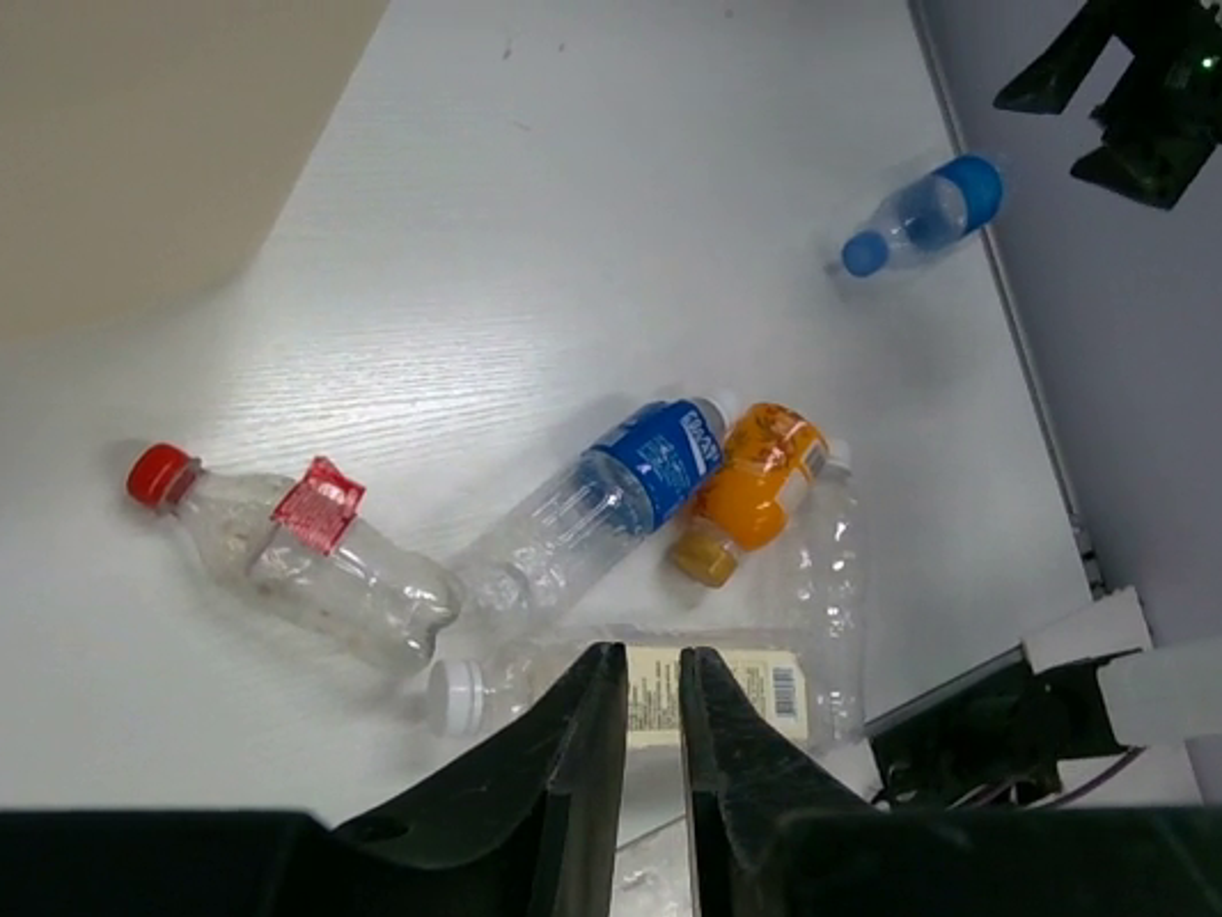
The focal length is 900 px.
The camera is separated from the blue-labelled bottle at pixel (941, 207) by 68.6 cm.
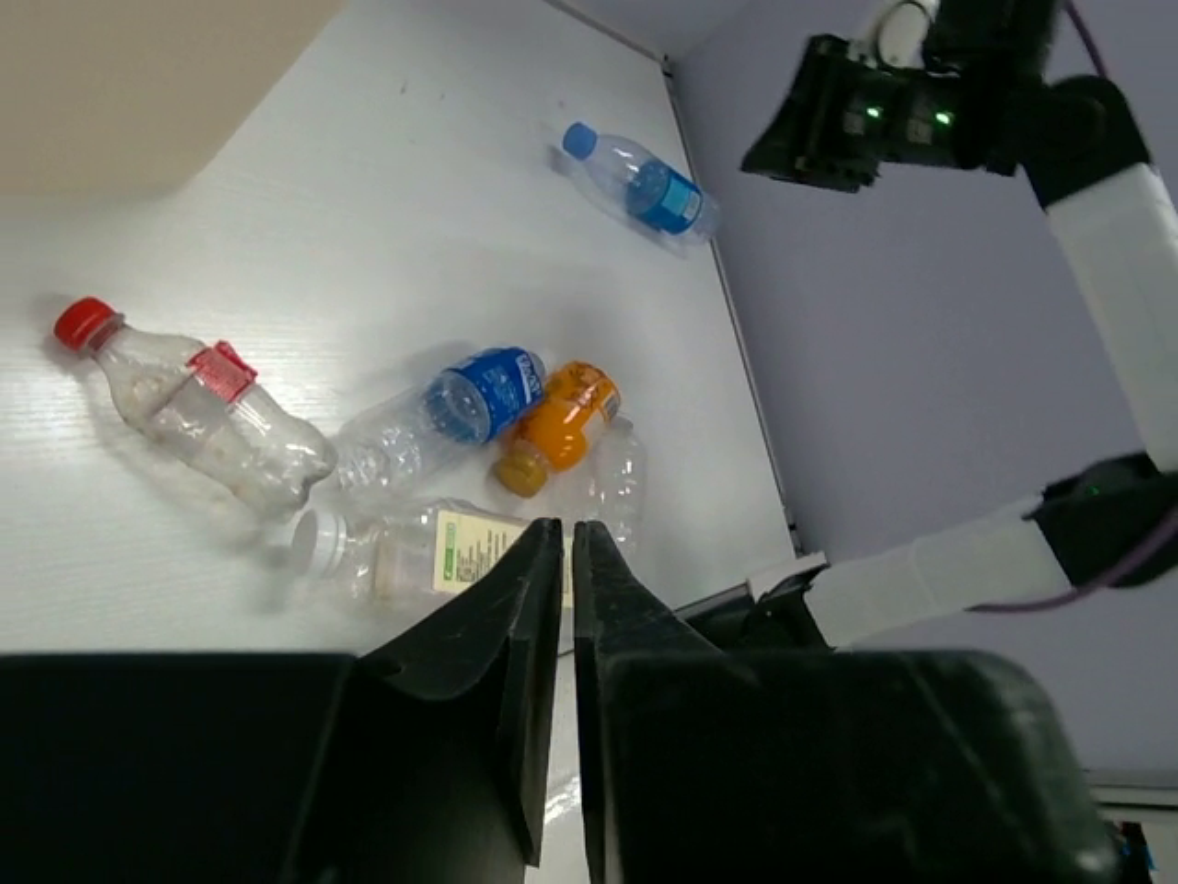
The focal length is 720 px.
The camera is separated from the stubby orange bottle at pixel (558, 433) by 57.8 cm.
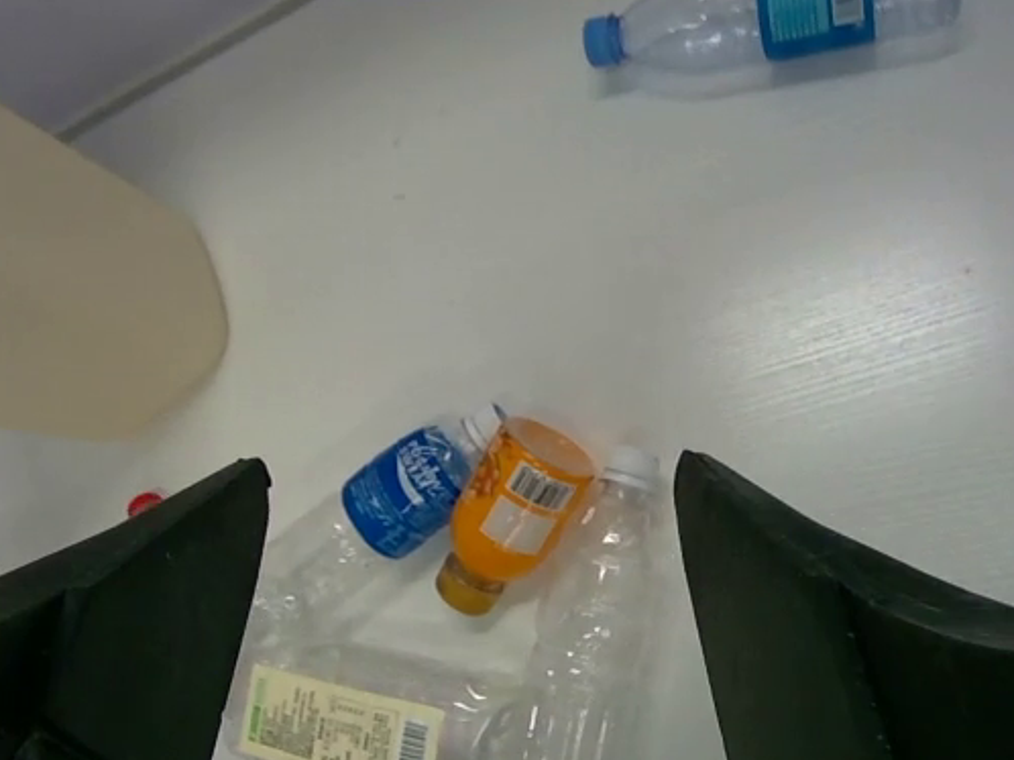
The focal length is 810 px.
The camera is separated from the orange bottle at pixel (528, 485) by 44.9 cm.
